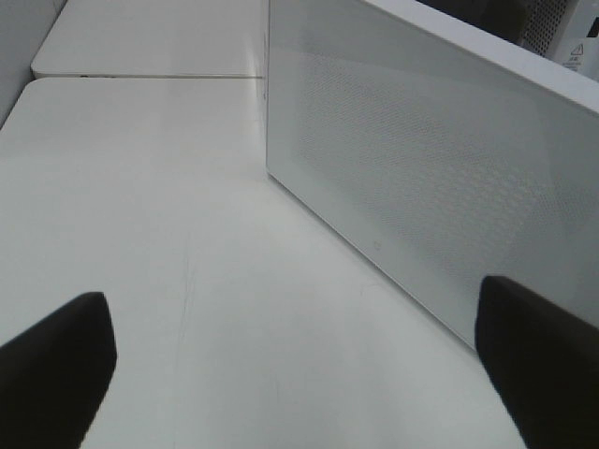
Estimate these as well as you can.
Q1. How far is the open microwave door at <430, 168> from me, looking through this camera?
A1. 345 millimetres

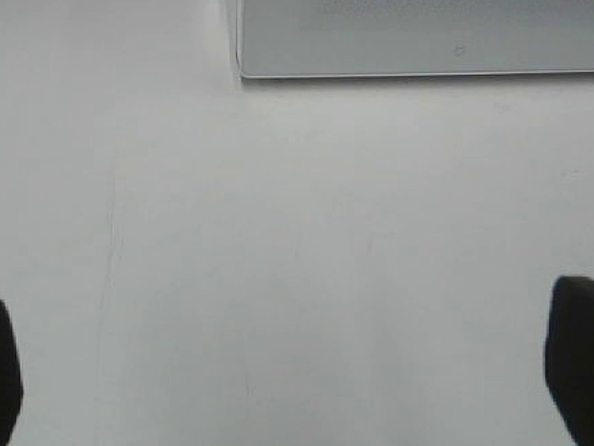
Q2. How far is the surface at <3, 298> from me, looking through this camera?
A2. 400 millimetres

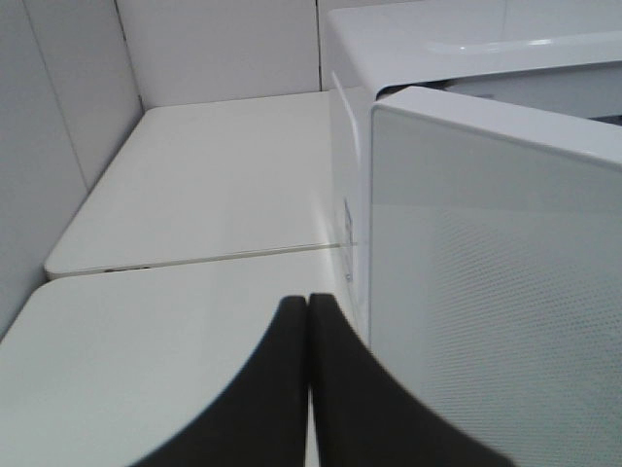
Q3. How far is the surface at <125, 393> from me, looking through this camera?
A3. 431 millimetres

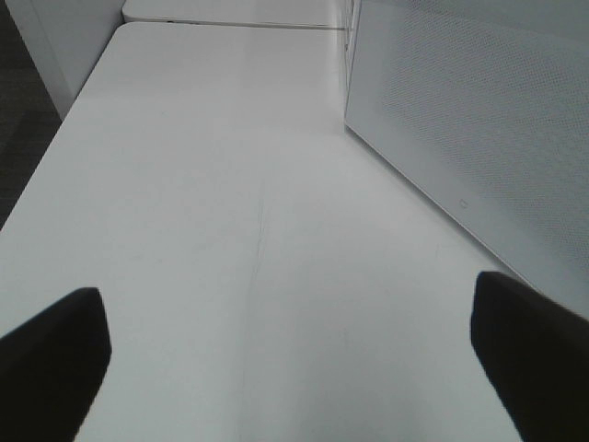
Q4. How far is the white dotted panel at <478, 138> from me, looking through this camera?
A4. 392 millimetres

